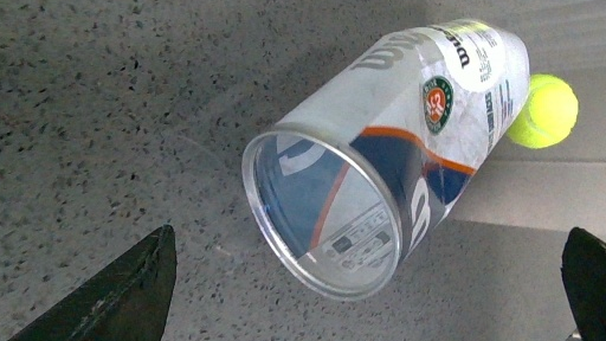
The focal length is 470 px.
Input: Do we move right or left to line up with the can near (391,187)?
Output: Right
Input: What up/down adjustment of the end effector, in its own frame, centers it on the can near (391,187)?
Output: Down: 2.5 centimeters
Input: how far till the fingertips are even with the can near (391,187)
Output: 5.9 centimeters
